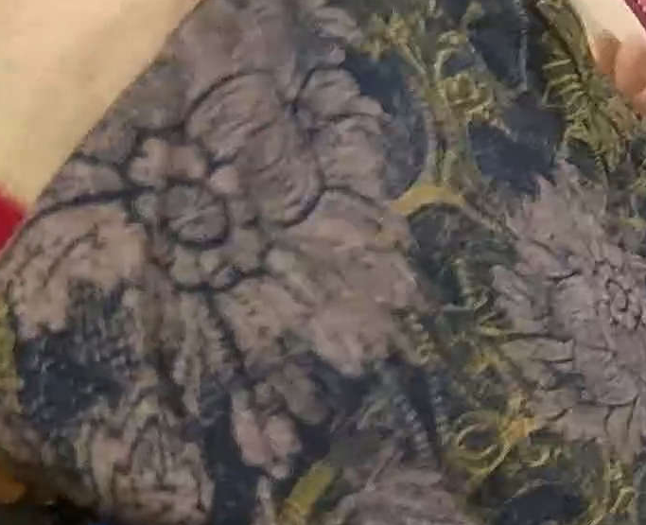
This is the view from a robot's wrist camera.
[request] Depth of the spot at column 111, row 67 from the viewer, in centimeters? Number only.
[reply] 12.3
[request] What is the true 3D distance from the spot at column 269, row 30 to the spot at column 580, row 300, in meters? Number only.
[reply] 0.144
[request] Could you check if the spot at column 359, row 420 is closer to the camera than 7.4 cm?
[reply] No.
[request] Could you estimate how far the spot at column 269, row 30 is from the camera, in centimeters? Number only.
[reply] 14.0
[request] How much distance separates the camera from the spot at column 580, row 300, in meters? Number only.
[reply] 0.198
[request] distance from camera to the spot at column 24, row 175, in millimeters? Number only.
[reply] 105
